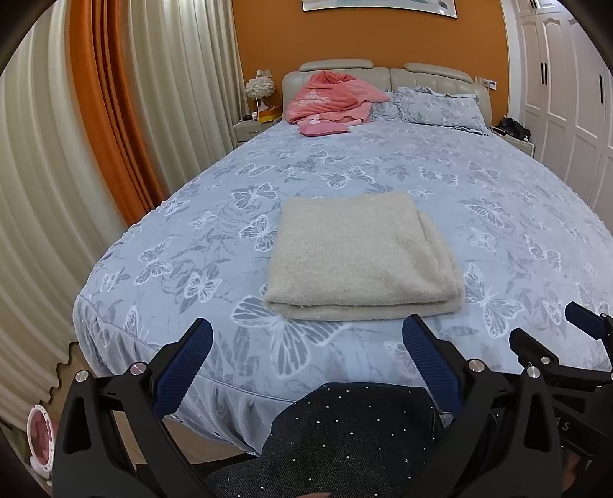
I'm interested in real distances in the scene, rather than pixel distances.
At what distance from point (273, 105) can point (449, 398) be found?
243.2cm

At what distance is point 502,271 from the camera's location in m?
0.295

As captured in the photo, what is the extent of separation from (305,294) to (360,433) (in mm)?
164

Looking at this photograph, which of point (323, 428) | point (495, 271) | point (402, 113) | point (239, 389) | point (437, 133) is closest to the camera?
point (323, 428)

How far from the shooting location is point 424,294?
0.775ft

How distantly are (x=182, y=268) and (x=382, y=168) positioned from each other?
1.949 feet

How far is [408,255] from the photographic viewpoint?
10.61 inches

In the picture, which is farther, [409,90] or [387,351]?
[409,90]

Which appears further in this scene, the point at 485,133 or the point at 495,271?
the point at 485,133

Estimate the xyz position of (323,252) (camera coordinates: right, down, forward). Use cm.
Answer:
(2.0, 0.4, 28.2)

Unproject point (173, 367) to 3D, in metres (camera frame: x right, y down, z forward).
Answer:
(-0.051, 0.046, 0.072)

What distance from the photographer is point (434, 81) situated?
1321mm

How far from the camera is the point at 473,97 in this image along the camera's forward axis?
46.65 inches

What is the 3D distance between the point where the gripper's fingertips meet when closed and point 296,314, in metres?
0.157

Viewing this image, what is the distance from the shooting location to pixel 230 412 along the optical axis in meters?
0.251

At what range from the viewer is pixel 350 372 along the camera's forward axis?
23.0 cm

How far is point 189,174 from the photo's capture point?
1.481m

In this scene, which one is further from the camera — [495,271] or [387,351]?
[495,271]

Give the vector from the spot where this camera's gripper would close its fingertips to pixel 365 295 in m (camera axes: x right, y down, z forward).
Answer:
(0.066, 0.016, 0.122)

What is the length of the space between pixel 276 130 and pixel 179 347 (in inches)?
55.79

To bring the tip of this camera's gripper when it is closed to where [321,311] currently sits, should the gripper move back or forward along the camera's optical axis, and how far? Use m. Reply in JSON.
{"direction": "forward", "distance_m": 0.143}

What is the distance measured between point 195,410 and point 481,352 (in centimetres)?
39.9

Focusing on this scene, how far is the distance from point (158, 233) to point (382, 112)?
146.5 cm

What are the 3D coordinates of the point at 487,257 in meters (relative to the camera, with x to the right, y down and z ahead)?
(0.319, 0.014, 0.326)

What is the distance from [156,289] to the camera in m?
0.358

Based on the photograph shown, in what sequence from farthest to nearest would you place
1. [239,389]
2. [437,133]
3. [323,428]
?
[437,133] > [239,389] > [323,428]

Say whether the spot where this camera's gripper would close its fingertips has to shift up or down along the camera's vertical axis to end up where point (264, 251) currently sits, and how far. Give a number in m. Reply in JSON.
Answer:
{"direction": "up", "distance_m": 0.032}
